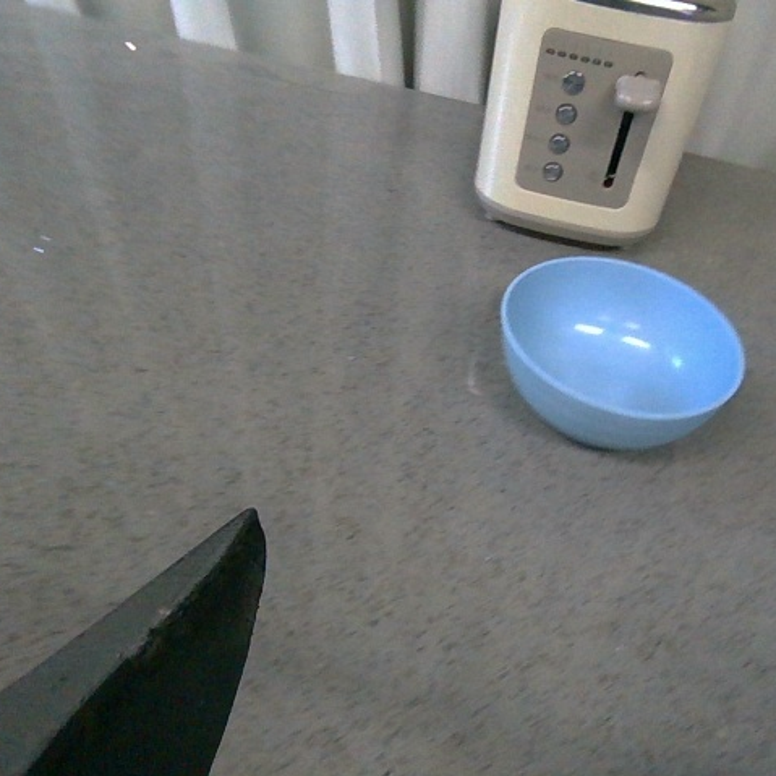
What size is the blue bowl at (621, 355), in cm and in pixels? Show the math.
Real size ≈ 13.1 cm
Edge pixels: (504, 345), (743, 363)
Size in the image = √((743 − 504)² + (363 − 345)²) = 240 px
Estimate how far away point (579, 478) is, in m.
0.345
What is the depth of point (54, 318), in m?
0.385
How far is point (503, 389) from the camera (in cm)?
38.9
